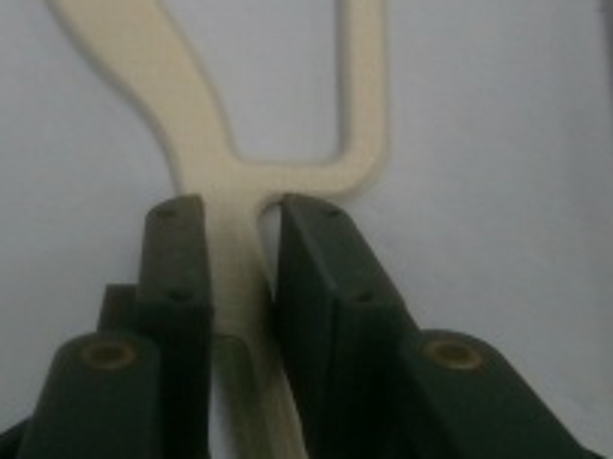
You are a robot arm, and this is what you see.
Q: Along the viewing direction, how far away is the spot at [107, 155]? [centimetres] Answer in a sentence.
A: Looking through the camera, the spot at [107, 155] is about 9.4 cm away.
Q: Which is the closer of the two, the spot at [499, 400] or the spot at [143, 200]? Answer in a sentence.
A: Weighing the spot at [499, 400] against the spot at [143, 200] for camera distance, the nearer is the spot at [499, 400].
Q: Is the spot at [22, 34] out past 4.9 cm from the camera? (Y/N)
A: Y
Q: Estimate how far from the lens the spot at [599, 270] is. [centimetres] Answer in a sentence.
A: The spot at [599, 270] sits 10.3 cm from the camera.
